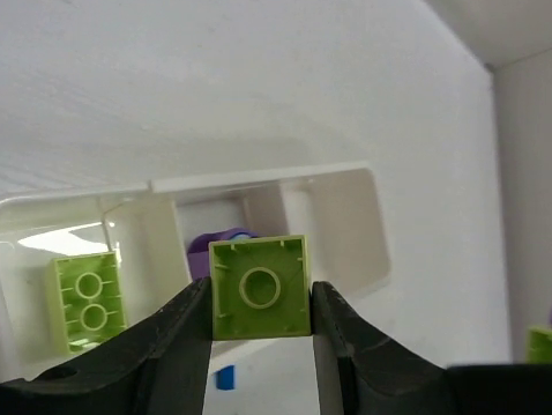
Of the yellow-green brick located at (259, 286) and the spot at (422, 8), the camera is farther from the spot at (422, 8).
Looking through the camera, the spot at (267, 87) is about 0.378 meters away.
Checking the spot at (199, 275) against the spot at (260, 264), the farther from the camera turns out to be the spot at (199, 275).
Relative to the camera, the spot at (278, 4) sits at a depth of 0.408 meters.
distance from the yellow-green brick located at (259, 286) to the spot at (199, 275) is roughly 0.133 meters
